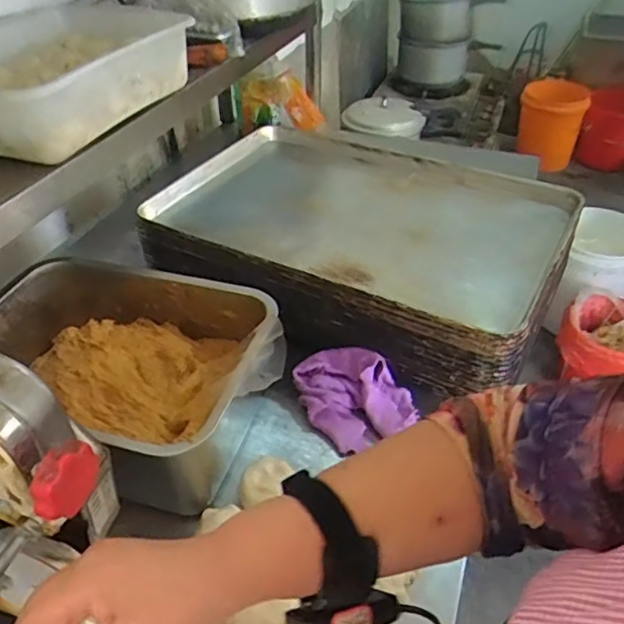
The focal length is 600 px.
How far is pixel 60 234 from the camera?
1135 mm

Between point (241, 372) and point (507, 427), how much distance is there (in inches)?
12.11

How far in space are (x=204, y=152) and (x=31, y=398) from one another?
1.279 meters

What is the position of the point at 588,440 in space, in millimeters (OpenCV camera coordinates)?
(144, 67, 311)

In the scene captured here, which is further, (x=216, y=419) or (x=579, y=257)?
(x=579, y=257)

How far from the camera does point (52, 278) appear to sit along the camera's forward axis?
2.594 feet

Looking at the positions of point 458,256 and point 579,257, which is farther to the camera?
point 579,257

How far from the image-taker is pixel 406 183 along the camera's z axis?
1.028 m

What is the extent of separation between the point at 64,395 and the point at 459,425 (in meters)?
0.468

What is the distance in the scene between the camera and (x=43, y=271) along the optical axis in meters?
0.789

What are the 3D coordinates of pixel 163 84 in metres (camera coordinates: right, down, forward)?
(-0.202, -0.310, 0.813)

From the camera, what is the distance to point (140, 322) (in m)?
0.801

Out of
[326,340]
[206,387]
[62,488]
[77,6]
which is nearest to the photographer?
[62,488]

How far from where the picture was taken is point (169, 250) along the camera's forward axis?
0.910 meters

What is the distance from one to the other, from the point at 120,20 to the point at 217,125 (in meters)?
0.640

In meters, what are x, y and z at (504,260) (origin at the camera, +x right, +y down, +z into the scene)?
(0.289, -0.077, 0.896)

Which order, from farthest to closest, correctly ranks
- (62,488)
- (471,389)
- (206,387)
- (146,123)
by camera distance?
(146,123), (471,389), (206,387), (62,488)

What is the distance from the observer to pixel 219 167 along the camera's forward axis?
3.519 ft

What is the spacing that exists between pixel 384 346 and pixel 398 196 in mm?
296

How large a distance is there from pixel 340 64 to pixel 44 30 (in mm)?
1696

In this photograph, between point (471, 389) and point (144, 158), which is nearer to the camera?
point (471, 389)

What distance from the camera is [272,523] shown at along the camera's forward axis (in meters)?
0.357

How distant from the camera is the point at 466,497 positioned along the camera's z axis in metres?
0.362
